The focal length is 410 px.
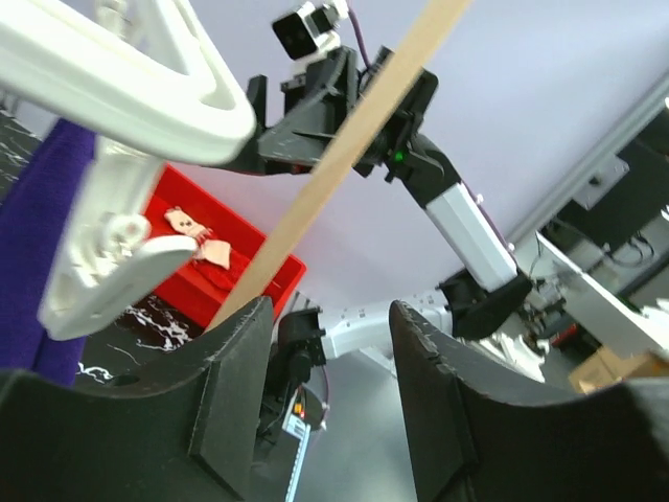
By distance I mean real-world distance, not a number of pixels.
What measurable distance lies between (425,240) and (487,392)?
833 millimetres

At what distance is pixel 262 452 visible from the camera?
1.849ft

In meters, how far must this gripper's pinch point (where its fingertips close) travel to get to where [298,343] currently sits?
0.45

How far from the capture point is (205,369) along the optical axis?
79 mm

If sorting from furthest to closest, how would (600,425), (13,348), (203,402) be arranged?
(13,348) → (203,402) → (600,425)

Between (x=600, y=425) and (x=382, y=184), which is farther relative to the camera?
(x=382, y=184)

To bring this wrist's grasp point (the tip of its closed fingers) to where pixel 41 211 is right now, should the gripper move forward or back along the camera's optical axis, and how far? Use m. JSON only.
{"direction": "forward", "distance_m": 0.042}

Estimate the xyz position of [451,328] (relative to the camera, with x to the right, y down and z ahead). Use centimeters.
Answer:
(16.4, 10.5, 58.0)

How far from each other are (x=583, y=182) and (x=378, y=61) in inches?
20.70

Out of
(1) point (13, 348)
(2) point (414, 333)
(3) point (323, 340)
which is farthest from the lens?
(3) point (323, 340)

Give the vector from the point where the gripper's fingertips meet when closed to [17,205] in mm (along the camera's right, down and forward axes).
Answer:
(-148, -43, 41)

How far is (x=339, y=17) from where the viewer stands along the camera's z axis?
39.4 centimetres

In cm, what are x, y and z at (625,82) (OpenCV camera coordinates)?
(49.4, -29.5, 68.8)

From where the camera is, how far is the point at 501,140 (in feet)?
2.47

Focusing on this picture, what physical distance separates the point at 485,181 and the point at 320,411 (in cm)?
52.4

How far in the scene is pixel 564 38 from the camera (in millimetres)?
678

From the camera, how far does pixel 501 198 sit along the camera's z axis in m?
0.79

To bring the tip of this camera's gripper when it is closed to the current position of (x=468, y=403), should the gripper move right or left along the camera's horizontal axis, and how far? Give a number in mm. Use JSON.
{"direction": "right", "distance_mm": 23}

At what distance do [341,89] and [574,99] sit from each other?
56.6cm

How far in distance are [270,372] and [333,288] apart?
14.22 inches

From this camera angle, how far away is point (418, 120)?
436 mm

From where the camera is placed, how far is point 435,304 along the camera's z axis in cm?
58.4

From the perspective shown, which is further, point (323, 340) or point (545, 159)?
point (545, 159)

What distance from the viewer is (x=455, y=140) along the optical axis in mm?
765

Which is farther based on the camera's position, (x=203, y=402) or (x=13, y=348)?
(x=13, y=348)

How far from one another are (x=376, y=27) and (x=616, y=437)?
31.94 inches

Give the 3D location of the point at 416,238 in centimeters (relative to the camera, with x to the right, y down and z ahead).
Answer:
(17.3, -3.4, 88.1)
